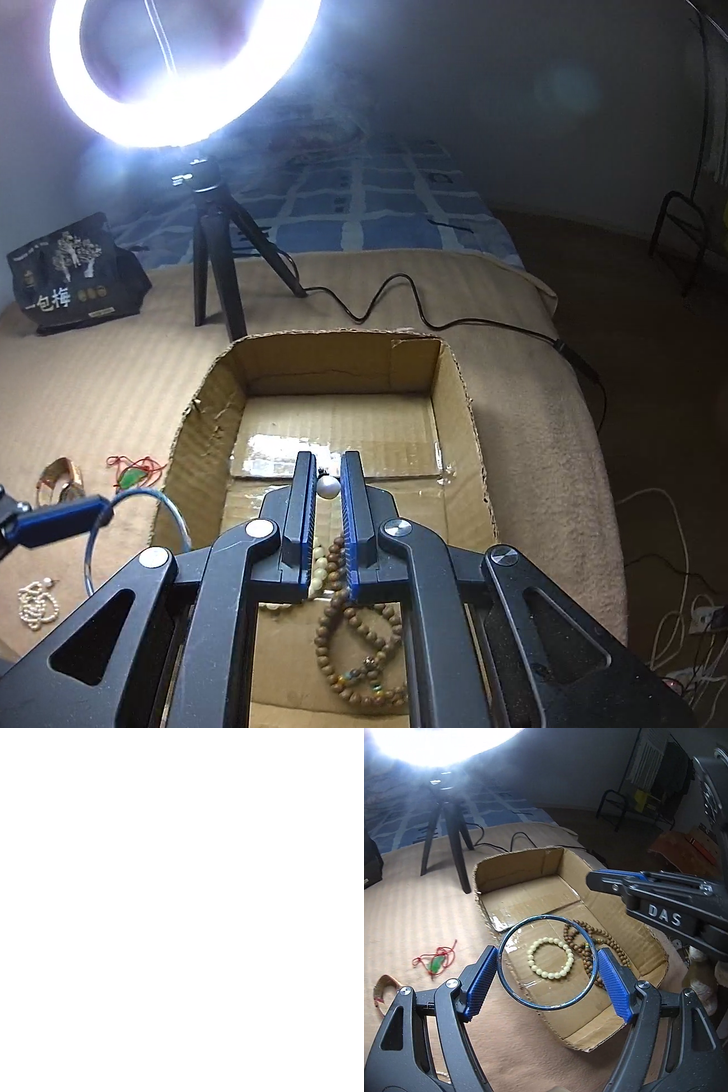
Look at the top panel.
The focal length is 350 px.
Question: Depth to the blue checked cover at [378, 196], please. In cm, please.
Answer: Along the camera's viewing axis, the blue checked cover at [378, 196] is 65.5 cm out.

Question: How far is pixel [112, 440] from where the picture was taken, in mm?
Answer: The distance from the camera to pixel [112, 440] is 257 mm.

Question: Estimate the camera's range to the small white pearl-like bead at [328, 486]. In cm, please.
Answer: In camera coordinates, the small white pearl-like bead at [328, 486] has a depth of 11.6 cm.

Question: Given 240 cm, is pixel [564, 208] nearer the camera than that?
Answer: yes

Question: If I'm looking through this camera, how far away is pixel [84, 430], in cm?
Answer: In camera coordinates, pixel [84, 430] has a depth of 26.2 cm.

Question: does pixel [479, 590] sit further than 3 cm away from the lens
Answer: yes

